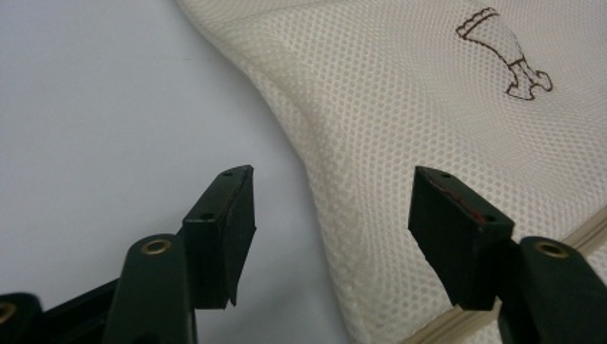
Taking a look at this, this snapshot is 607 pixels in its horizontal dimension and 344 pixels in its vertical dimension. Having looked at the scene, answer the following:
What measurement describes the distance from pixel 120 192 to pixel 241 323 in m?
0.079

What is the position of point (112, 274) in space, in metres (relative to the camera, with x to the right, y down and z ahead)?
(-0.076, 0.041, 0.123)

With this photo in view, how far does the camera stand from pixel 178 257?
0.064 metres

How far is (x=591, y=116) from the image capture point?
21.4cm

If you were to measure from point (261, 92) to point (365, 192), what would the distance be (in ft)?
0.251

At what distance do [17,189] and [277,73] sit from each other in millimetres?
129

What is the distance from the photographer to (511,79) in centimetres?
22.0

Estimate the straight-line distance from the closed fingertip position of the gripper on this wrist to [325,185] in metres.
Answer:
0.033

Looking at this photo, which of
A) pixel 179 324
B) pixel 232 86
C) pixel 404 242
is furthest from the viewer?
pixel 232 86

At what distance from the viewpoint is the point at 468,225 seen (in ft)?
0.241

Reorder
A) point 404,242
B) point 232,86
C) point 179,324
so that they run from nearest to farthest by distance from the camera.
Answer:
point 179,324
point 404,242
point 232,86

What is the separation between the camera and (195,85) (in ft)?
0.592

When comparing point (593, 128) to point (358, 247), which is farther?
point (593, 128)

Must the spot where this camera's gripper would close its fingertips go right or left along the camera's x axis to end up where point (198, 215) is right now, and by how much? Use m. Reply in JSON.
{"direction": "left", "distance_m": 0.034}

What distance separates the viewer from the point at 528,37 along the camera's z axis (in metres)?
0.263

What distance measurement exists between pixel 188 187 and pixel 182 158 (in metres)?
0.017

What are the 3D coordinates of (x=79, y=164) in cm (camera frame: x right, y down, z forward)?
(-10.5, -0.4, 14.5)

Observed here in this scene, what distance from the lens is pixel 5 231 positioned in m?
0.125

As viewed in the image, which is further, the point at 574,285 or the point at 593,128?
the point at 593,128

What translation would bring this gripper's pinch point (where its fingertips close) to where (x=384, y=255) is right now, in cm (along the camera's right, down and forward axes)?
(2.6, 2.9, 2.2)

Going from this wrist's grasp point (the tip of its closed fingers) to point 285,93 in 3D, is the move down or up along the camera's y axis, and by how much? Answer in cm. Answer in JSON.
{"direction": "up", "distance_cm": 4.8}

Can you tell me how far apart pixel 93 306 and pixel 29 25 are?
20.7 centimetres

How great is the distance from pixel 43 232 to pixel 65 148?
1.68 inches

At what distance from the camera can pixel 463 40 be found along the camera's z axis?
224 millimetres

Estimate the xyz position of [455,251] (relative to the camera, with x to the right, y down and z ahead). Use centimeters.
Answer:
(3.9, 2.0, 7.8)

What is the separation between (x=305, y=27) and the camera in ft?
0.588
